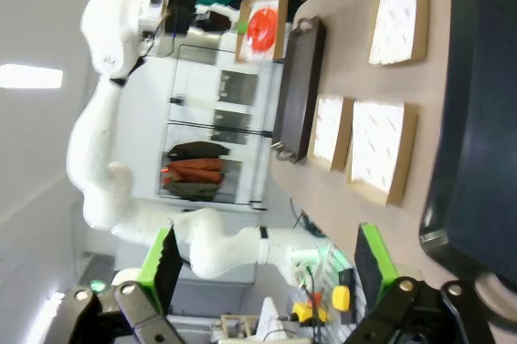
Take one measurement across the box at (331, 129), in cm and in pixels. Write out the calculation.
Real size ≈ 15.2 cm
Opposite edges: (325, 168), (337, 95)
Apparent size = sqrt((337 - 325)^2 + (168 - 95)^2) = 74 px
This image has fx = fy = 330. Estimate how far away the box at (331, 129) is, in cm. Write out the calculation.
Depth = focal length * real size / apparent size = 330 * 15.2 / 74 = 67.8 cm
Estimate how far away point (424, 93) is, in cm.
41.6
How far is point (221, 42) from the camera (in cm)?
434.5
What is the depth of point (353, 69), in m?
0.631
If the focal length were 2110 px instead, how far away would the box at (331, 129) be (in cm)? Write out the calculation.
Depth = focal length * real size / apparent size = 2110 * 15.2 / 74 = 433.4 cm
